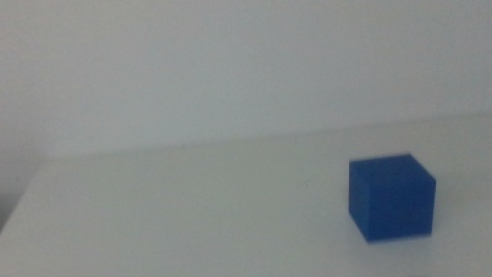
For the blue cube near 392,197, the width is 0.070 m.
